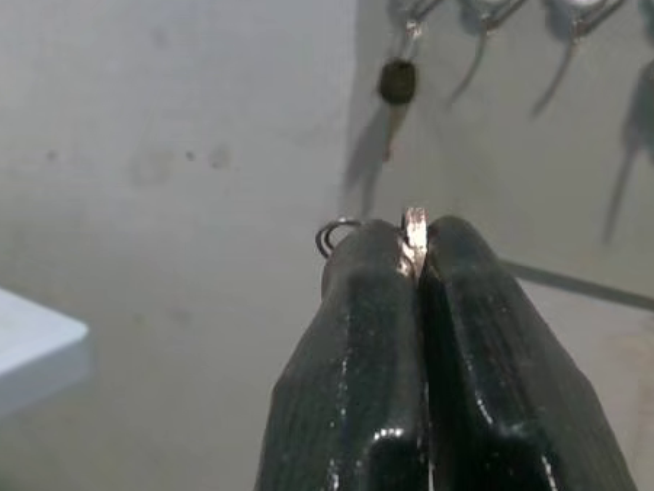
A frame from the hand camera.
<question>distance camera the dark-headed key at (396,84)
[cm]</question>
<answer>42.5 cm</answer>
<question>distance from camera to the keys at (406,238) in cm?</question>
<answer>9.0 cm</answer>
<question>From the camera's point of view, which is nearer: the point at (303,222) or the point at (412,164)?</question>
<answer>the point at (412,164)</answer>
